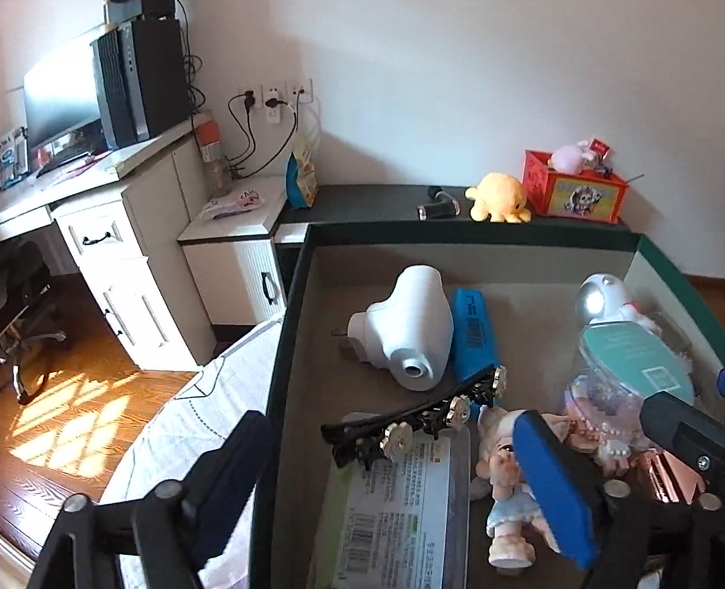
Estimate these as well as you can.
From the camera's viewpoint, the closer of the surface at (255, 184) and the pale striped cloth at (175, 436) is the pale striped cloth at (175, 436).
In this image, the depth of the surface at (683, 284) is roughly 18.4 cm.
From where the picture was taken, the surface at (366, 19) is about 85.9 cm away.
